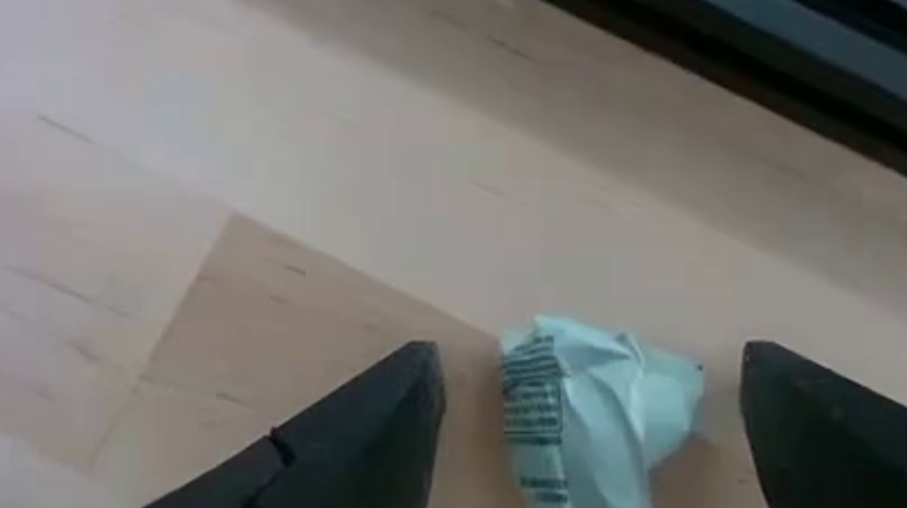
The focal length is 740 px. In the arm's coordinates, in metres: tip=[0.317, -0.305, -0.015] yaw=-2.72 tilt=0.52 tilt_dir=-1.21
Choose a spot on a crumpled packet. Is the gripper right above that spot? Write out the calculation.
Crumpled packet: pixel (595, 434)
Spot straight below the gripper: (604, 381)
Offset right in the image ≈ -0.005 m
Offset up in the image ≈ -0.006 m
Image right, in the arm's axes = (cos(yaw), sin(yaw)) = (cos(-2.72), sin(-2.72)) = (-0.912, -0.409)
Image up, in the arm's axes = (-sin(yaw), cos(yaw)) = (0.409, -0.912)
Move = offset right × image right + offset up × image up = -0.005 × (-0.912, -0.409) + (-0.006) × (0.409, -0.912) = (0.002, 0.008) m
New position = tip + move = (0.317, -0.305) + (0.002, 0.008) = (0.319, -0.297) m
Distance to move = √(0.002² + 0.008²) = 0.008 m
Lined up (within 0.02 m)? 0.008 < 0.02, so yes
